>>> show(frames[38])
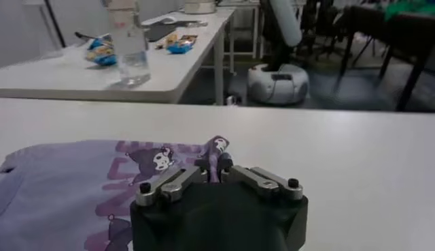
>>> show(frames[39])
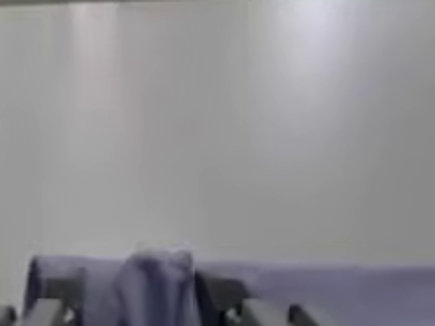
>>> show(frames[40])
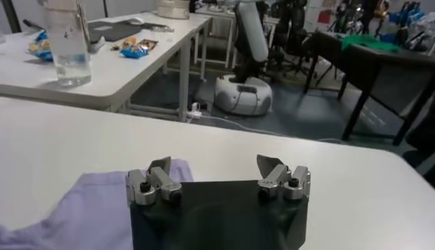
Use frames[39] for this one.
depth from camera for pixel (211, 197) 348 millimeters.
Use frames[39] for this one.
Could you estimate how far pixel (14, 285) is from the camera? 277 millimeters.
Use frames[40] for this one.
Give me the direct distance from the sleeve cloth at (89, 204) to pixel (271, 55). 3294 millimeters.
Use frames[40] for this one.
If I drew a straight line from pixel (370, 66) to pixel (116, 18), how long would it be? 1847 millimeters.
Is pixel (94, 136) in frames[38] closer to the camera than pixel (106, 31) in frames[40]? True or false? True.
